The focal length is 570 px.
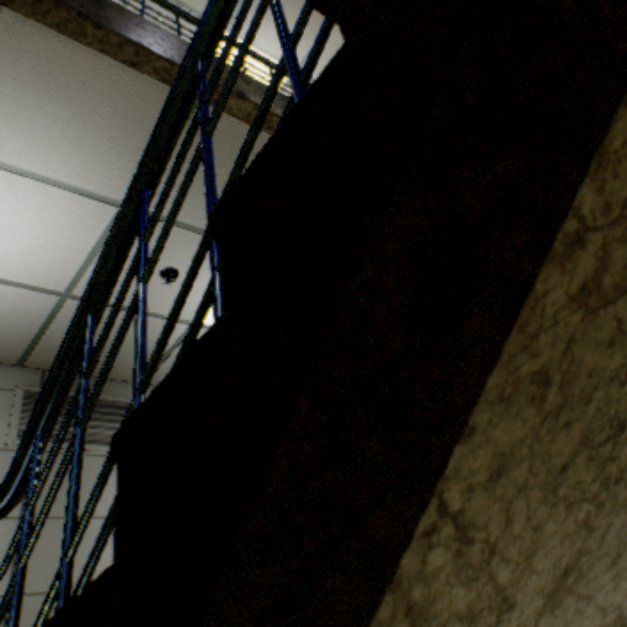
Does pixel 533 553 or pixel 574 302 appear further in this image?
pixel 533 553

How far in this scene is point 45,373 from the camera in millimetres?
5188

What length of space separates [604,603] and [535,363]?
0.66 m

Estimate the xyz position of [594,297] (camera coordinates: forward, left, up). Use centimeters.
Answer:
(68, -36, 2)

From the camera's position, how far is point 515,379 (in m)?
0.67

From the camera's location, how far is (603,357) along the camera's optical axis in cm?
74

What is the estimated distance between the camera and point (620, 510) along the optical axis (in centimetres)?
94

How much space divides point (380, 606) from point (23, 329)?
4.59m

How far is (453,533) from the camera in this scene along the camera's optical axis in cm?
73

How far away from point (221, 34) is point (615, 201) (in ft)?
3.55

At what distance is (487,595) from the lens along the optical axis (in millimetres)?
828

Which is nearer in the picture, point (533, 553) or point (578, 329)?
point (578, 329)

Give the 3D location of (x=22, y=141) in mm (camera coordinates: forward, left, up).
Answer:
(3369, 1614, 1002)

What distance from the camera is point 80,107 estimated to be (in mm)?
3242

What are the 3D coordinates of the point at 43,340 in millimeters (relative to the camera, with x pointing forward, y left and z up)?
(4860, 2064, -157)

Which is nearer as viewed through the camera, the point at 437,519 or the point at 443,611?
the point at 437,519

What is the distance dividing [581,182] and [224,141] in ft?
10.6

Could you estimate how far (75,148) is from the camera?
346 cm

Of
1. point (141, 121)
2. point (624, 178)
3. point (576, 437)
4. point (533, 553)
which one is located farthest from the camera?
point (141, 121)

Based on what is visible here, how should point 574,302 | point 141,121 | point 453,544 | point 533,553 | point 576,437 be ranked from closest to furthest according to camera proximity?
point 574,302 < point 453,544 < point 576,437 < point 533,553 < point 141,121

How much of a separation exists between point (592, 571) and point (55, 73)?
3.25 m

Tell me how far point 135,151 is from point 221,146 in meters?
0.50

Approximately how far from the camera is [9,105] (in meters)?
3.18
